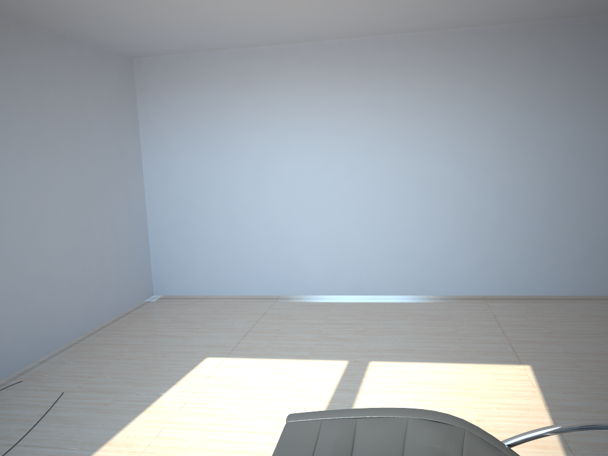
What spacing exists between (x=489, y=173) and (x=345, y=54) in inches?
80.6

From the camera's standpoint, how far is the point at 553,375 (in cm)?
381

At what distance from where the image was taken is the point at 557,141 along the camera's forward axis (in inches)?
218

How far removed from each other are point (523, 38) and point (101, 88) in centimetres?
445

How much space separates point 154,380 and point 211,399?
64 centimetres

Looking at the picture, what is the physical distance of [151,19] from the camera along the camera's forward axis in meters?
4.66

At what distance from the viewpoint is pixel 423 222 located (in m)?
5.90

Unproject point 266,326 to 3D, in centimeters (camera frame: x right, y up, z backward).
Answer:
(-37, -99, -529)

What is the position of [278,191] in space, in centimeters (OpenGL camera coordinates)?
(-30, 43, -616)

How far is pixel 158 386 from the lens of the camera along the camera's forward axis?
3955 millimetres

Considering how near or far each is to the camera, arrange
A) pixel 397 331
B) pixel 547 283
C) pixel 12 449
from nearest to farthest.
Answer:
1. pixel 12 449
2. pixel 397 331
3. pixel 547 283

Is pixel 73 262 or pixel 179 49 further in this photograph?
pixel 179 49

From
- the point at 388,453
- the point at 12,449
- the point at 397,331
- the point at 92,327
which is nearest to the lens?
the point at 388,453

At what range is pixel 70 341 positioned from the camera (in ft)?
16.3

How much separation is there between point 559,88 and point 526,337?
8.67ft

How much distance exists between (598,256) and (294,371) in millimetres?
3637

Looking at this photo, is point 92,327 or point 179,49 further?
point 179,49

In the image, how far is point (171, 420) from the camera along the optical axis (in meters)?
3.42

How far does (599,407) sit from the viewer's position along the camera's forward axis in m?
3.32

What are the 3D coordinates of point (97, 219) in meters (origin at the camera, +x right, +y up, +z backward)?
(-2.14, 0.09, -5.46)

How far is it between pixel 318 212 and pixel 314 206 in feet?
0.26

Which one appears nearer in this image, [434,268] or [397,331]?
[397,331]

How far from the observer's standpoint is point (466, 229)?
582cm
